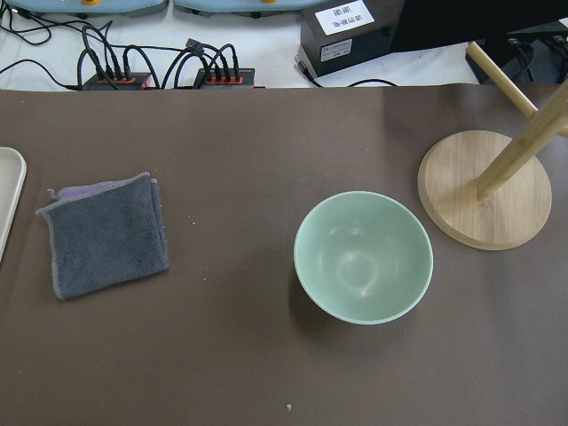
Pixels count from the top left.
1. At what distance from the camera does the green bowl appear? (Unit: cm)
about 44.2 centimetres
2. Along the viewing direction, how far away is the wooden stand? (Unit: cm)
about 45.3 centimetres
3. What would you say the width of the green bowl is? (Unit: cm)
about 13.3 centimetres
